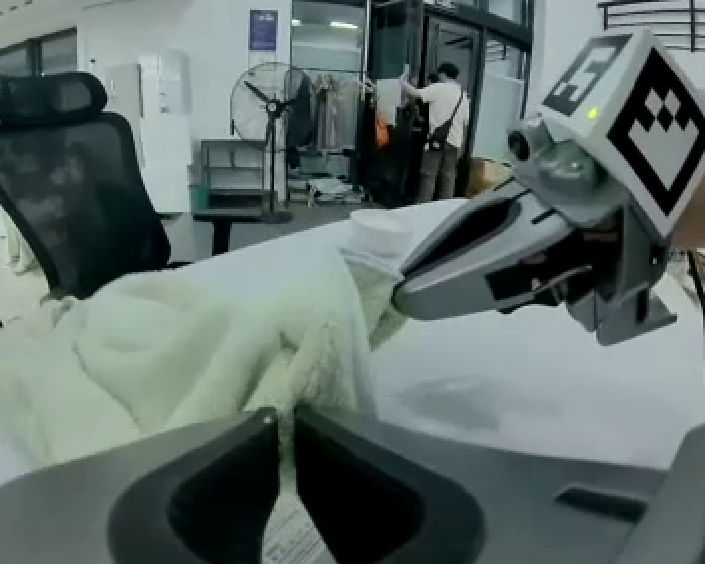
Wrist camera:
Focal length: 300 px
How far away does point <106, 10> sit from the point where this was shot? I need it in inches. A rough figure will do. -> 68 in
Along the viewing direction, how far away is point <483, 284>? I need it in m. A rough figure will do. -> 0.16 m
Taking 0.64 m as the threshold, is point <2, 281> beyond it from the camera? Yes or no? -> yes
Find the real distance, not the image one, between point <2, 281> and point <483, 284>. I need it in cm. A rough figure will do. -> 330 cm
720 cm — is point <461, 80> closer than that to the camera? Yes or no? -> yes
